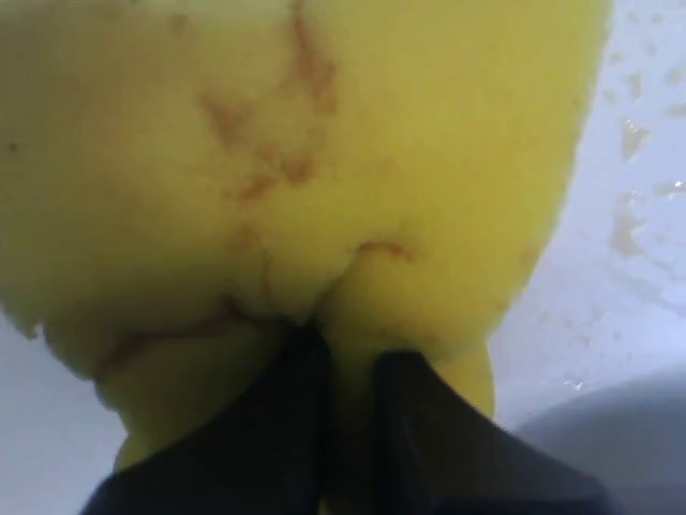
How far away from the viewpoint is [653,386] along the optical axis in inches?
5.10

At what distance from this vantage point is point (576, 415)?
0.132 metres

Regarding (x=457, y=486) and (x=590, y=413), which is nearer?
(x=457, y=486)

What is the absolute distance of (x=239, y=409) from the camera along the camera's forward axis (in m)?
0.077

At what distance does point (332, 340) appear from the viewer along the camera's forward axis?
10.2 centimetres

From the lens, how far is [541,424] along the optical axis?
134mm

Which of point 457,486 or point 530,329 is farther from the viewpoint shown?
point 530,329

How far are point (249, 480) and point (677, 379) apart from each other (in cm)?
11.7

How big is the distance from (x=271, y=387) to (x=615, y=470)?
3.87 inches

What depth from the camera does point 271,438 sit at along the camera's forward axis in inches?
2.66

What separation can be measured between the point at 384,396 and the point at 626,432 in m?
0.084

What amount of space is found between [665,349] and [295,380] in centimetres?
9.5

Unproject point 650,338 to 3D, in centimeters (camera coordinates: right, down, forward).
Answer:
(7.4, 2.5, 12.8)

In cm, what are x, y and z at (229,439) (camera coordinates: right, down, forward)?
(-1.4, 2.6, 6.7)

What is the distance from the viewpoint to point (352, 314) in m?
0.106

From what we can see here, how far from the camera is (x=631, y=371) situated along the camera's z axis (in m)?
0.130

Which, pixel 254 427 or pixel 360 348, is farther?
pixel 360 348
